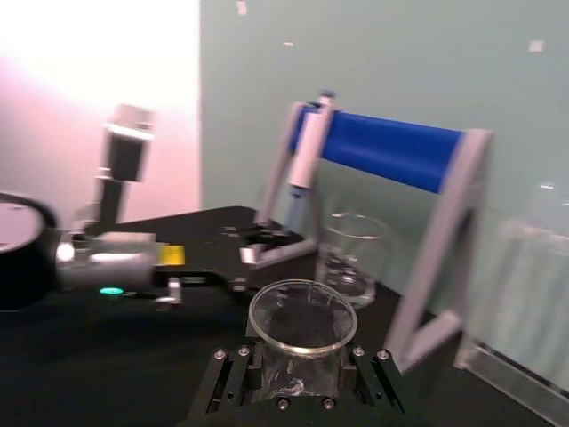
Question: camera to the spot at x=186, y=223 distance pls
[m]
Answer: 0.722 m

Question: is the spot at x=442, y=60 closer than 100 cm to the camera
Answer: yes

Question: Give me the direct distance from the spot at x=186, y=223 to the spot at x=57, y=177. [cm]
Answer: 42.8 cm

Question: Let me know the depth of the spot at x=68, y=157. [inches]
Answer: 34.9 in

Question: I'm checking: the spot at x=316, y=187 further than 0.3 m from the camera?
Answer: yes

